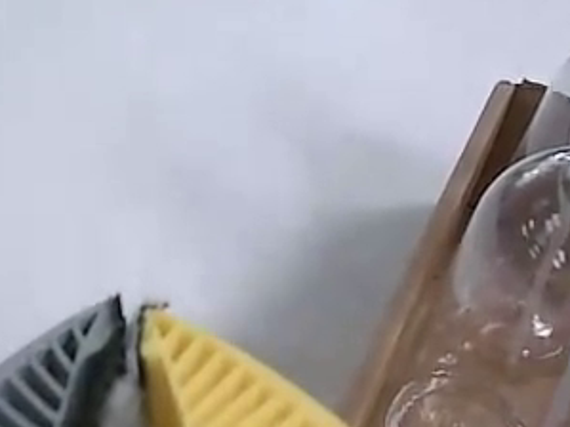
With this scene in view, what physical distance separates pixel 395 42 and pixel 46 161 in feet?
0.443

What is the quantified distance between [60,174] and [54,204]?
11 mm

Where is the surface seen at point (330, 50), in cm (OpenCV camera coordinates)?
(1.6, -5.8, 30.8)

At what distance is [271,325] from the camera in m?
0.240

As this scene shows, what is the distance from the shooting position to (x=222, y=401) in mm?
112

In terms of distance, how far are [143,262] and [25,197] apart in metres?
0.040

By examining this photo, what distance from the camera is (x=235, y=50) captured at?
0.985 feet

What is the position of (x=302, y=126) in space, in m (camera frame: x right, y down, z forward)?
(0.006, -0.028, 0.285)

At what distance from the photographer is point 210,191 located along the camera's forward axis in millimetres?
261

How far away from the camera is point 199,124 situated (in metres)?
0.276

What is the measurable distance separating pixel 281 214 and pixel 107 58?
0.274 ft

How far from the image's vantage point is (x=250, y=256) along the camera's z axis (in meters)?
0.251

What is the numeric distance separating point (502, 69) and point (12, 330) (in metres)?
0.193

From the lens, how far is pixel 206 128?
0.906ft

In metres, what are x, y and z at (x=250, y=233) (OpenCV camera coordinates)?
(-0.010, 0.006, 0.255)

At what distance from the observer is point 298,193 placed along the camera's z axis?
26.8 cm

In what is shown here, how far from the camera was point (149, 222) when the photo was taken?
25.0 centimetres

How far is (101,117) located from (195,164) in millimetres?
35
